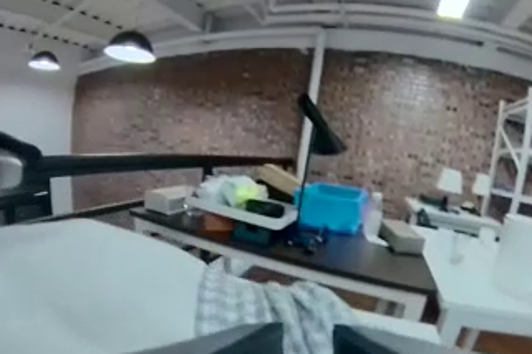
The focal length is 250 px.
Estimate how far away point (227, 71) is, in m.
3.153
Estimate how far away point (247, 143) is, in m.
3.215
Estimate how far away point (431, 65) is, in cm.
242.3
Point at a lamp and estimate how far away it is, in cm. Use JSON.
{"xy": [130, 47], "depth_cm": 187.9}
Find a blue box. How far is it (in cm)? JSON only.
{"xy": [328, 205], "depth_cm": 106.4}
